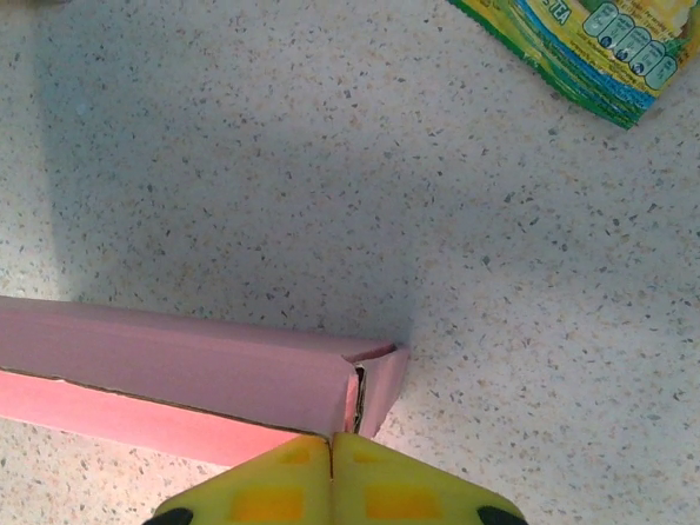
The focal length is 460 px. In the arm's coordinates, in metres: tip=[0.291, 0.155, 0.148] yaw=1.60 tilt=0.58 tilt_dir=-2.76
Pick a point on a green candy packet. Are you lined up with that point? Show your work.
Green candy packet: at (611, 55)
Spot straight below the gripper: (389, 386)
Offset right in the image ≈ 0.095 m
Offset up in the image ≈ 0.136 m
Image right, in the arm's axes = (cos(yaw), sin(yaw)) = (cos(1.60), sin(1.60)) = (-0.029, 1.000)
Image up, in the arm's axes = (-sin(yaw), cos(yaw)) = (-1.000, -0.029)
Move = offset right × image right + offset up × image up = 0.095 × (-0.029, 1.000) + 0.136 × (-1.000, -0.029) = (-0.139, 0.091) m
Goal = tip + move = (0.291, 0.155) + (-0.139, 0.091) = (0.152, 0.246) m
Length of the move = √((-0.139)² + 0.091²) = 0.166 m
Lined up (within 0.02 m)? 0.166 ≥ 0.02, so no
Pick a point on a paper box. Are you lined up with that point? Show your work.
Paper box: at (187, 387)
Spot straight below the gripper: (389, 386)
Offset right in the image ≈ -0.034 m
Offset up in the image ≈ 0.013 m
Image right, in the arm's axes = (cos(yaw), sin(yaw)) = (cos(1.60), sin(1.60)) = (-0.029, 1.000)
Image up, in the arm's axes = (-sin(yaw), cos(yaw)) = (-1.000, -0.029)
Move = offset right × image right + offset up × image up = -0.034 × (-0.029, 1.000) + 0.013 × (-1.000, -0.029) = (-0.012, -0.034) m
Goal = tip + move = (0.291, 0.155) + (-0.012, -0.034) = (0.279, 0.121) m
Length of the move = √((-0.012)² + (-0.034)²) = 0.036 m
Lined up (within 0.02 m)? 0.036 ≥ 0.02, so no
